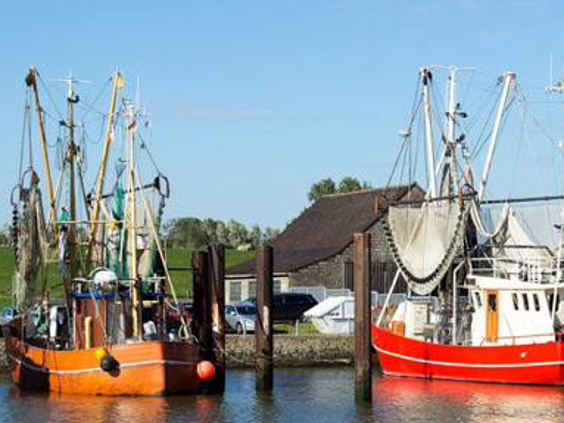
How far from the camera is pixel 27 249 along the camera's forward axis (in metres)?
42.2

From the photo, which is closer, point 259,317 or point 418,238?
point 259,317

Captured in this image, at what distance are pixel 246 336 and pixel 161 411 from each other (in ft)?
53.9

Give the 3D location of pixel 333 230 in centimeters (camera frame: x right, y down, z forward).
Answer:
(278, 103, 7017)

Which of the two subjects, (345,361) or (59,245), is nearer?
(59,245)

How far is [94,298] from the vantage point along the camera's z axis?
3784 centimetres

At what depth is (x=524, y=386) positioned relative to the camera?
1556 inches

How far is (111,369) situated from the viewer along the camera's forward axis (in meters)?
36.5

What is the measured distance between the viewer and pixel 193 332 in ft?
140

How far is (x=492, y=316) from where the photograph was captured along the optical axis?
41208mm

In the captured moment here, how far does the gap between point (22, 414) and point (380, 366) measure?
18.5 m

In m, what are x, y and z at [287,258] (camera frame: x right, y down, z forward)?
(0.32, 2.53, 69.67)

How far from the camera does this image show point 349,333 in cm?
5318

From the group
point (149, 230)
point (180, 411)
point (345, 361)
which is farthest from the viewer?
point (345, 361)

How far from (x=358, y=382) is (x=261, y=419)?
331cm

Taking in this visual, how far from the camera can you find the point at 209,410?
3434cm

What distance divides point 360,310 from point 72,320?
9847 mm

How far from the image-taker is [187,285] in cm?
7817

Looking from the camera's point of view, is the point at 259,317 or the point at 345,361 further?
the point at 345,361

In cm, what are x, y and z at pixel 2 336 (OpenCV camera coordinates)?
(-1058, 474, 4925)

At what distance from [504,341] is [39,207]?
15.5 meters

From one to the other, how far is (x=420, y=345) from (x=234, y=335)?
399 inches

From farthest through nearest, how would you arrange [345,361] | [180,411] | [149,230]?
[345,361] → [149,230] → [180,411]
